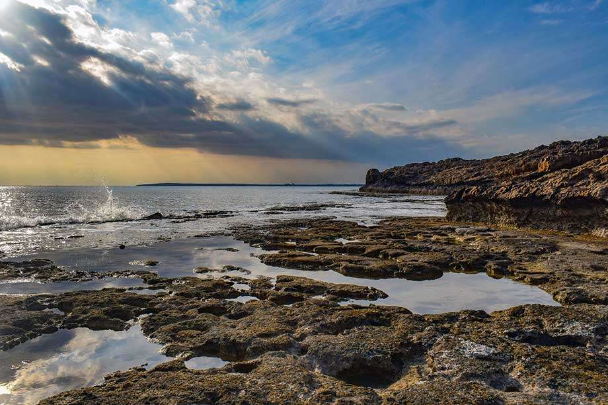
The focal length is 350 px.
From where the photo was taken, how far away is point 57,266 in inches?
672

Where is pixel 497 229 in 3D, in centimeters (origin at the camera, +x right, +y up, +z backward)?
(1402, -199, -2522)

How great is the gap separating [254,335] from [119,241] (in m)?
22.2

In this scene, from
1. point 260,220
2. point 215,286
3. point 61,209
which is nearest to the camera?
point 215,286

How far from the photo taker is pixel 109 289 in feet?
40.4

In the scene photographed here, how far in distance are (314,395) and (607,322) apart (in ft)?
23.6

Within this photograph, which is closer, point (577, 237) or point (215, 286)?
point (215, 286)

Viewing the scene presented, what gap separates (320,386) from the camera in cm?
589

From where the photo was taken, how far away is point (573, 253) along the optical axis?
1639 centimetres

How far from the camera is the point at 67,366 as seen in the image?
7.23m

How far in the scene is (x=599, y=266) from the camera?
13.9 meters

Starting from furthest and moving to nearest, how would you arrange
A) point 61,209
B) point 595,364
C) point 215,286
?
1. point 61,209
2. point 215,286
3. point 595,364

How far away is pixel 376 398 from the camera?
553cm

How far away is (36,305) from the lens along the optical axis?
10.6 meters

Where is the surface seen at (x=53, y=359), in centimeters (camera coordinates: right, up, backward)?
(-546, -341, -759)

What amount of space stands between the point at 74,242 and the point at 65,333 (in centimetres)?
1949

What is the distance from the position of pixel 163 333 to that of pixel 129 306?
8.59 ft

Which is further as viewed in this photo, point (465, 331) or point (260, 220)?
point (260, 220)

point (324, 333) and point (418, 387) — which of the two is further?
point (324, 333)

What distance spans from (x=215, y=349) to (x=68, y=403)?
9.76ft

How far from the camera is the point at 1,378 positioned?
674 cm

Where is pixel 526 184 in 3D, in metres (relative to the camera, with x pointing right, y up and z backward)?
(18.21, 1.43, -28.48)

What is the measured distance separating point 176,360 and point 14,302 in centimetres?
713
